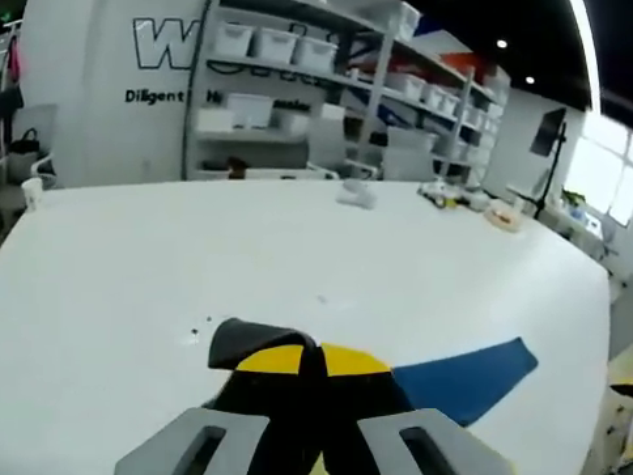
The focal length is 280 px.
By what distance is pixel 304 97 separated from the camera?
251.3 centimetres

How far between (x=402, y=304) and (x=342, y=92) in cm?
265.1

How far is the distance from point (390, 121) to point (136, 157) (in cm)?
290.2

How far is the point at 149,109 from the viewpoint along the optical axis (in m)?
1.832

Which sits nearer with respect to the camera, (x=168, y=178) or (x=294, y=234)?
(x=294, y=234)

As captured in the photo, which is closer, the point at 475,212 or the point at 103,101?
the point at 475,212

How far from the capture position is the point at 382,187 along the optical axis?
1.156 metres

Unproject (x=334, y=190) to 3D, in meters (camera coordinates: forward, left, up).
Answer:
(1.009, -0.065, 0.172)

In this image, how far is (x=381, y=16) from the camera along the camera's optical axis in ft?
6.835

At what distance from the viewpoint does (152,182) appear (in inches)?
84.95

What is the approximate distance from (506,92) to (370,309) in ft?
17.005

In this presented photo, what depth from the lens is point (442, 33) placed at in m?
2.899

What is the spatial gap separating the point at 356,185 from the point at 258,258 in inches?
21.27

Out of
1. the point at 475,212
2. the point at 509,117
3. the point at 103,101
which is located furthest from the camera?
the point at 509,117

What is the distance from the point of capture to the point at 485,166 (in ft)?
13.868

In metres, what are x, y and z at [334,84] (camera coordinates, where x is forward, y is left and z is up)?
(2.580, -0.185, 1.586)

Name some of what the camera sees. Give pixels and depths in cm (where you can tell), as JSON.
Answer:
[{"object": "dark cloth", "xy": [253, 338]}, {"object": "blue sleeve", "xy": [468, 374], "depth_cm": 36.9}]

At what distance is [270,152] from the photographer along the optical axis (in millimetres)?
2541
